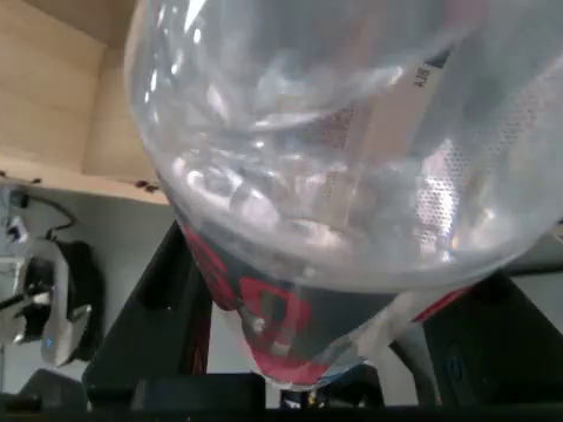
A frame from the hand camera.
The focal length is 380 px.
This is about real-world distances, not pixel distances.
| point x=87, y=260 → point x=97, y=211 length | 26.1 cm |
| closest between point x=110, y=20 and point x=87, y=260 | point x=110, y=20 |
| farther of point x=97, y=211 and point x=103, y=24 | point x=97, y=211 |
